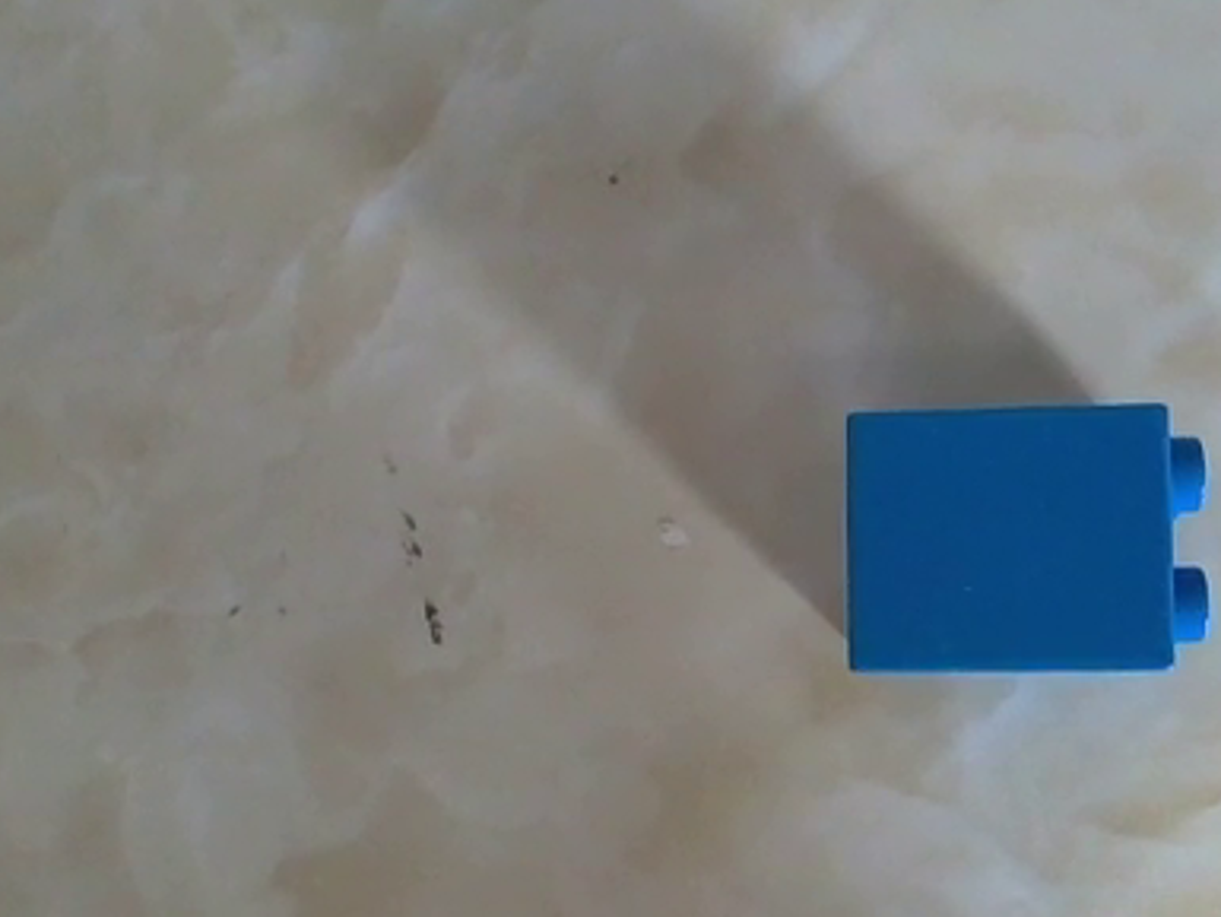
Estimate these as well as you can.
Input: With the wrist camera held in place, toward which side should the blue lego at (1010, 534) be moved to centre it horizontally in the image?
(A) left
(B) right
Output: (A) left
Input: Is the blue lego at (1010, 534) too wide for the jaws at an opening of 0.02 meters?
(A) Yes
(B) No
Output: (A) Yes
